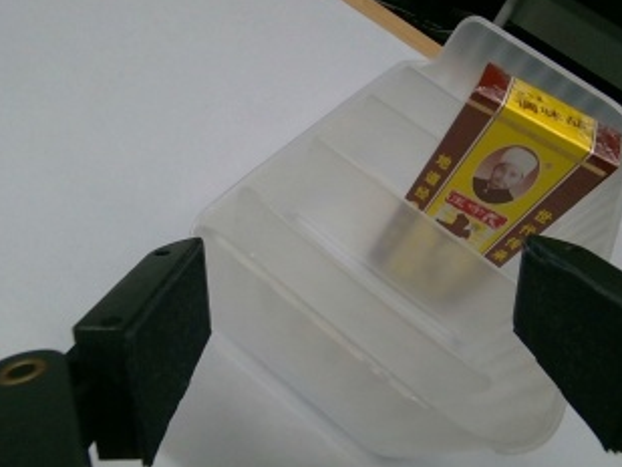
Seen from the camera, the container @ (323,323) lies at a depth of 133mm.
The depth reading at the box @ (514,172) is 175mm.
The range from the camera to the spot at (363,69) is 368mm.
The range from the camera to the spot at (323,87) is 340mm.
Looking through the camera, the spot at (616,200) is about 213mm away.
